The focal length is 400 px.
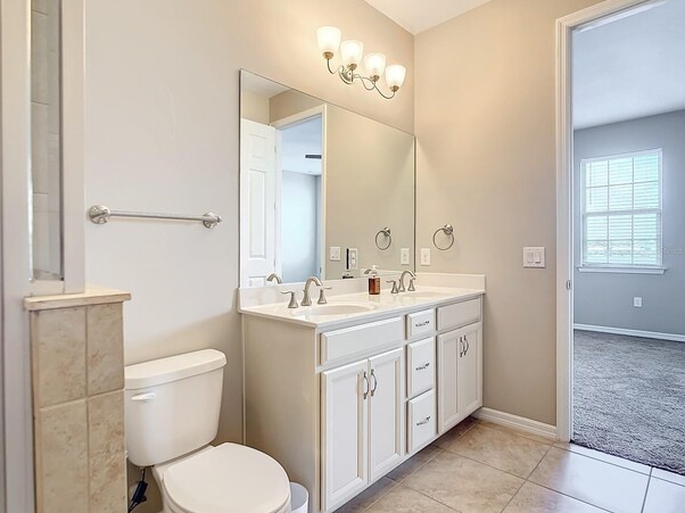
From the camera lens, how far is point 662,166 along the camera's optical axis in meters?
4.57

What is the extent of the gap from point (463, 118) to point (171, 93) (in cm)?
185

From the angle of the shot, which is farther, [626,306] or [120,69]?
[626,306]

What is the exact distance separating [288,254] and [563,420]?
177 centimetres

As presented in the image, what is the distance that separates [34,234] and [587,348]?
16.0 feet

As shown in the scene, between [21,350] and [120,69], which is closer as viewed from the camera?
[21,350]

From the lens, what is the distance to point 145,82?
151 centimetres

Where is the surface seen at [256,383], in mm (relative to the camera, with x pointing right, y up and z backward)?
(-373, -552, -1757)

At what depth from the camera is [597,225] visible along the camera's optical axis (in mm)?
5075

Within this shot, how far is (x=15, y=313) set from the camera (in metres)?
0.65

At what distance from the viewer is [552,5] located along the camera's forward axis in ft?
7.50

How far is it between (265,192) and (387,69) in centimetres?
126

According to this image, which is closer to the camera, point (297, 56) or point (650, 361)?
point (297, 56)

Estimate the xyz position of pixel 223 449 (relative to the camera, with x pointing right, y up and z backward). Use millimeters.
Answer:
(-423, -688, -1444)

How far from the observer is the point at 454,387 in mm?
2283

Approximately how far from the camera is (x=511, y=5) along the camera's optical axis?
2438 mm

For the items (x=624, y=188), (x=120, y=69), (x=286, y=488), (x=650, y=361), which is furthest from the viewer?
(x=624, y=188)

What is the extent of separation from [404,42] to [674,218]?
12.5ft

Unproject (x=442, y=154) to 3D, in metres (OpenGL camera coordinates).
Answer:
(0.68, 0.70, -2.77)

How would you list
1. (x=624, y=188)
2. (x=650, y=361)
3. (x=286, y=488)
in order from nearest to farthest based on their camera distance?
(x=286, y=488) < (x=650, y=361) < (x=624, y=188)

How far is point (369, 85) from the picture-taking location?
254 centimetres

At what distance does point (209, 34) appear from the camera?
5.56ft

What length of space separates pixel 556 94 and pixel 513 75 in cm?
30
